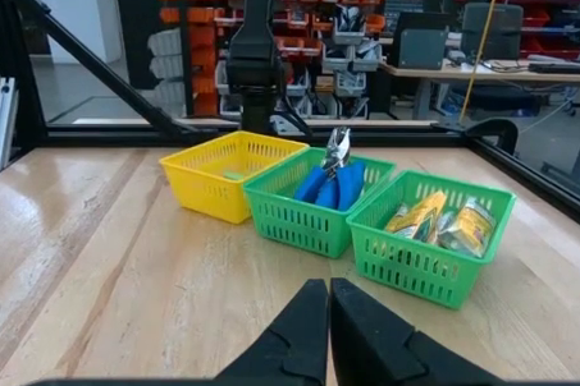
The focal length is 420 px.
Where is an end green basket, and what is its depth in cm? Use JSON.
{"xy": [430, 271], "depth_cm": 32.0}
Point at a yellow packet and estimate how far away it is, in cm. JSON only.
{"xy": [414, 221], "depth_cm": 35.1}
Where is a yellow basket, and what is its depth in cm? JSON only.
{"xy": [240, 162], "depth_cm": 57.1}
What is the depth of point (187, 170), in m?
0.445
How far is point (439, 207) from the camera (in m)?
0.374
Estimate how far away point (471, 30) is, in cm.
268.9
